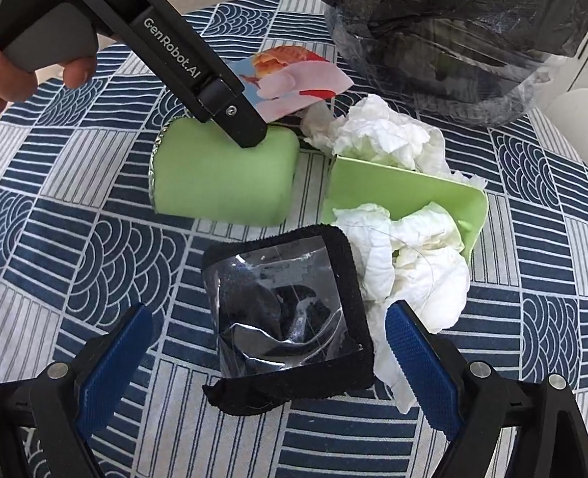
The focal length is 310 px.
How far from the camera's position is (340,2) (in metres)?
0.177

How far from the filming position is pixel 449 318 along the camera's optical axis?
11.9cm

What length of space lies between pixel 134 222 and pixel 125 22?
135 millimetres

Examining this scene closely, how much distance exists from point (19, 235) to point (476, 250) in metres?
0.332

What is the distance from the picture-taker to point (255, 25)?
0.936 ft

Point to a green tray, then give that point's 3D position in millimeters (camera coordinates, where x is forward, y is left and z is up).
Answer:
[400, 187], at (144, -52, 24)

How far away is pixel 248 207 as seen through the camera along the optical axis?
0.566 ft

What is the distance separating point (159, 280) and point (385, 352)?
12.7 cm

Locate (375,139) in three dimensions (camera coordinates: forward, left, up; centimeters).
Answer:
(12.9, -3.6, 4.3)

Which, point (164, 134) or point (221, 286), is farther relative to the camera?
point (164, 134)

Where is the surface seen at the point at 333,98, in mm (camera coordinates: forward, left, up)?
(233, -34, 112)

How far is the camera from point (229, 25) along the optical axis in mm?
286

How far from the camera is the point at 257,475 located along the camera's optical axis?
4.99 inches

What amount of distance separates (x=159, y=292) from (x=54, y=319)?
0.258 feet

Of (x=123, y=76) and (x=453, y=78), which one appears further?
(x=123, y=76)

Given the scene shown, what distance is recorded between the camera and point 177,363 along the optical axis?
150 millimetres

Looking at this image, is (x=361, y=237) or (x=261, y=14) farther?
(x=261, y=14)

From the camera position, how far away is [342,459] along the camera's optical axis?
5.19 inches
